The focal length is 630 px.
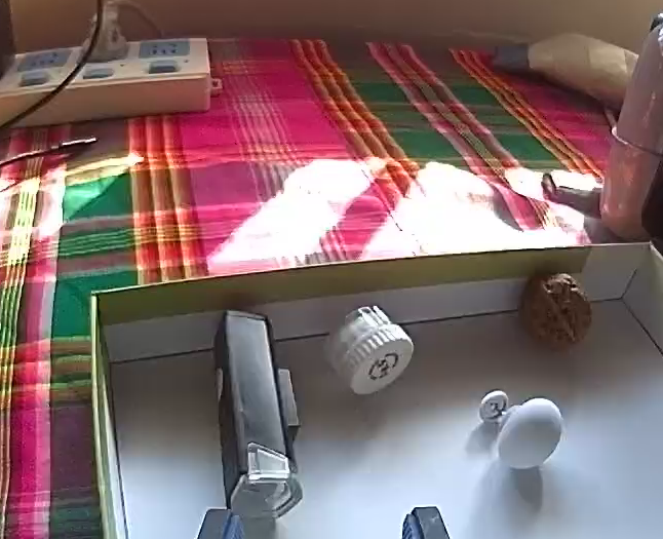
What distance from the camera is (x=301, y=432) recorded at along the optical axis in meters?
0.21

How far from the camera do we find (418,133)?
396mm

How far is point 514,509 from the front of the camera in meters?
0.19

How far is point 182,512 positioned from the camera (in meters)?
0.18

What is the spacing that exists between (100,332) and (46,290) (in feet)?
0.22

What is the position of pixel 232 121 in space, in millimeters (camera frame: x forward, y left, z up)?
(378, 60, 92)

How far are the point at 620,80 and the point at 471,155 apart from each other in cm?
19.0

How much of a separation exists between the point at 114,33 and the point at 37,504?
317 millimetres

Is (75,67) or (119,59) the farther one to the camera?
(119,59)

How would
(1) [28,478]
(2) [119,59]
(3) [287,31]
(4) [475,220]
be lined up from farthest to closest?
(3) [287,31] > (2) [119,59] > (4) [475,220] > (1) [28,478]

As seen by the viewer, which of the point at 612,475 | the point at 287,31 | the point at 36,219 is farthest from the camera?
the point at 287,31

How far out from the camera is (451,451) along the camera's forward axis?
209 millimetres

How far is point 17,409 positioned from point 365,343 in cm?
12.5

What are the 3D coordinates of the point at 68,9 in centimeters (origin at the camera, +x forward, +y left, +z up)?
(46.5, 21.4, 22.3)

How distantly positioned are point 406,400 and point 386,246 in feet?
0.30

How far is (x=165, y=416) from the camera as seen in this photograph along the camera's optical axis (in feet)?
0.68

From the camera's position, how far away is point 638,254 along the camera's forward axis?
0.883 feet

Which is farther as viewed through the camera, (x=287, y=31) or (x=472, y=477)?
(x=287, y=31)

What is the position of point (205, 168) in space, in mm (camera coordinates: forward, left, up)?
(325, 65, 54)

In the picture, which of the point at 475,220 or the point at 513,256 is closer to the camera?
the point at 513,256

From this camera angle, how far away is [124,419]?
0.20 meters

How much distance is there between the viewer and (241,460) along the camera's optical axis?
0.17 meters

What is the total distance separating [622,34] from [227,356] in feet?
1.89
